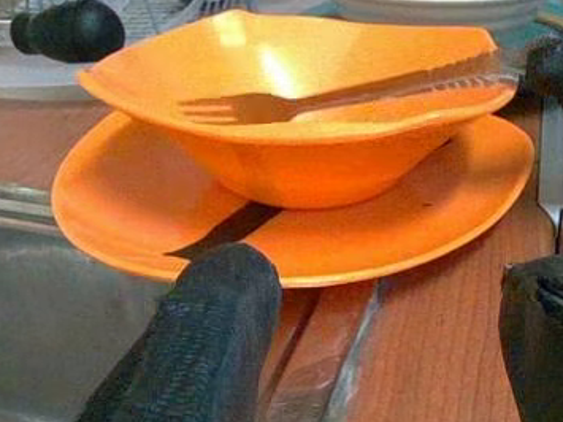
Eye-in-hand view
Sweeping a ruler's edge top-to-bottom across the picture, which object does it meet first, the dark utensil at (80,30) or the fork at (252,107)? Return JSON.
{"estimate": "the dark utensil"}

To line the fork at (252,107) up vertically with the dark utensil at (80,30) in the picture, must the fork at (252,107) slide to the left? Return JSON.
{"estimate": "yes"}

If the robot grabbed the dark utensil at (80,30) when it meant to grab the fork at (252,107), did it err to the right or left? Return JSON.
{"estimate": "left"}

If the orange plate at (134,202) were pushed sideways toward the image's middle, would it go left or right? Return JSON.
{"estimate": "right"}

